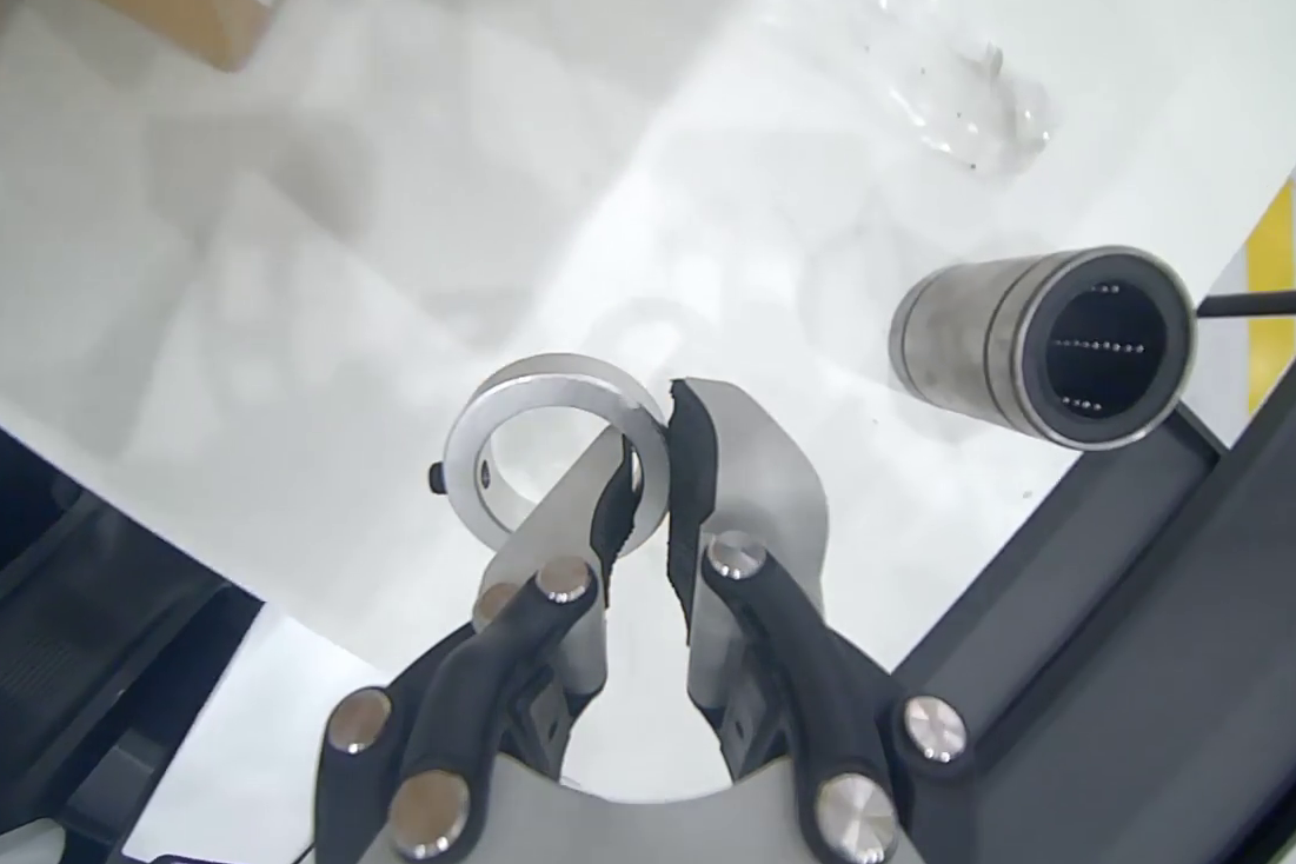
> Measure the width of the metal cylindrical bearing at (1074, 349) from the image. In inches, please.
About 1.8 inches.
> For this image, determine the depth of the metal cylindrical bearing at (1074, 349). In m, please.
Approximately 0.158 meters.
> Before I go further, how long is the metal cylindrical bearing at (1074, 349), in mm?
Around 83 millimeters long.
